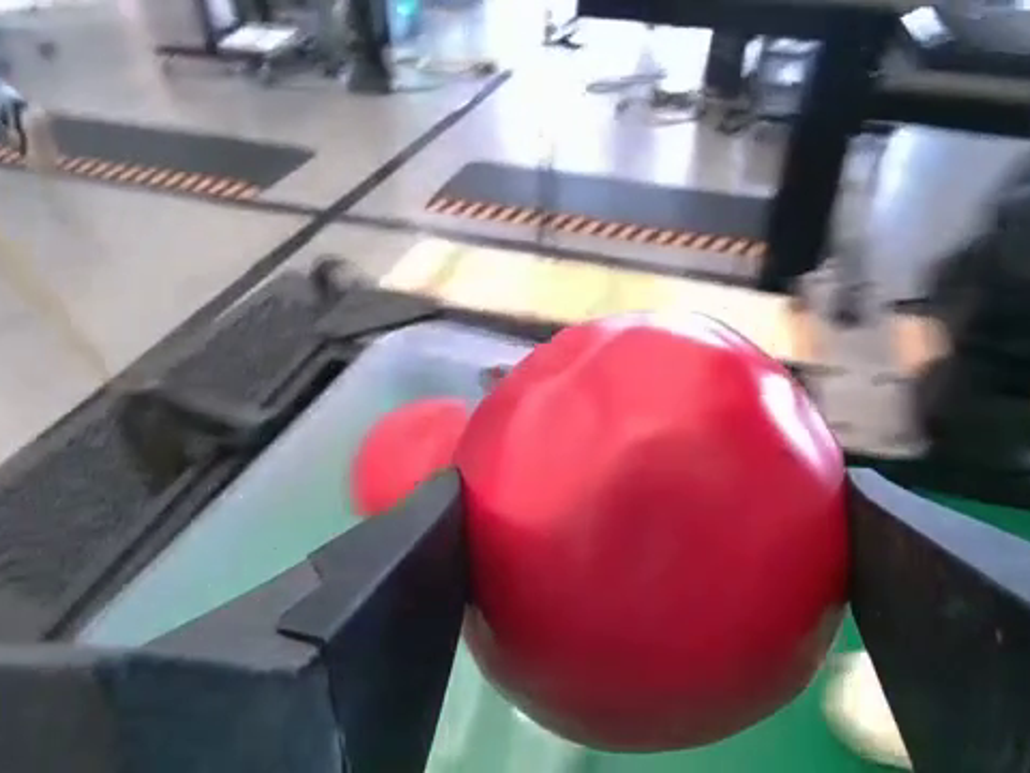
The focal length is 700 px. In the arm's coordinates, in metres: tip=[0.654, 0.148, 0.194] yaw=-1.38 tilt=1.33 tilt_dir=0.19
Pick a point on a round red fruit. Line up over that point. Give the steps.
Round red fruit: at (649, 527)
Going straight down, the gripper lands at: (655, 516)
Gap right in the picture ~ -0.003 m
Gap up in the picture ~ -0.019 m
Picture right, in the arm's axes = (cos(yaw), sin(yaw)) = (cos(-1.38), sin(-1.38)) = (0.190, -0.982)
Picture up, in the arm's axes = (-sin(yaw), cos(yaw)) = (0.982, 0.190)
Move = gap right * picture right + gap up * picture up = -0.003 * (0.190, -0.982) + (-0.019) * (0.982, 0.190) = (-0.019, -0.001) m
Target = tip + move = (0.654, 0.148) + (-0.019, -0.001) = (0.635, 0.147) m
Distance to move = sqrt((-0.019)**2 + (-0.001)**2) = 0.019 m
Lined up to begin with (within 0.02 m)? 0.019 < 0.02, so yes
